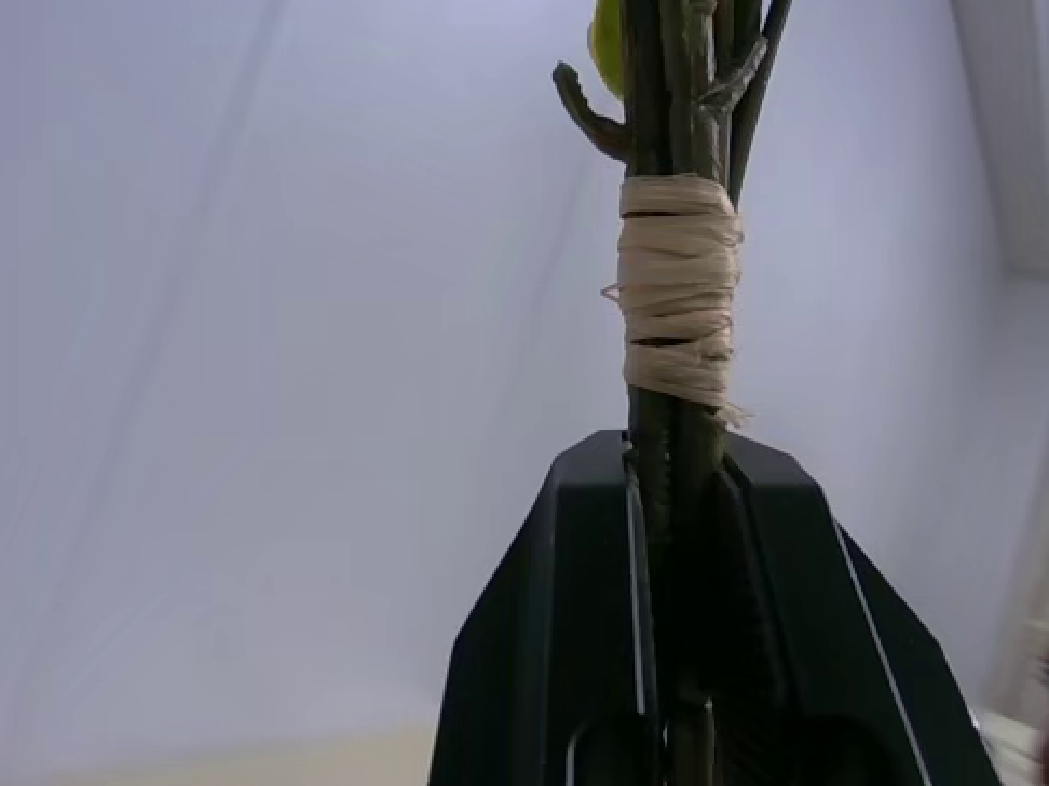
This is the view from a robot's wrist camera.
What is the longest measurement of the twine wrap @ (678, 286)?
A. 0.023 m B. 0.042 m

A. 0.023 m

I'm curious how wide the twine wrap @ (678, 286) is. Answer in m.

0.013 m

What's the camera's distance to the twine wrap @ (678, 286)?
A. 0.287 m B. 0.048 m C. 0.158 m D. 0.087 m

D. 0.087 m

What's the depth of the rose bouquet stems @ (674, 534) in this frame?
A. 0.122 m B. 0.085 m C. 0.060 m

B. 0.085 m

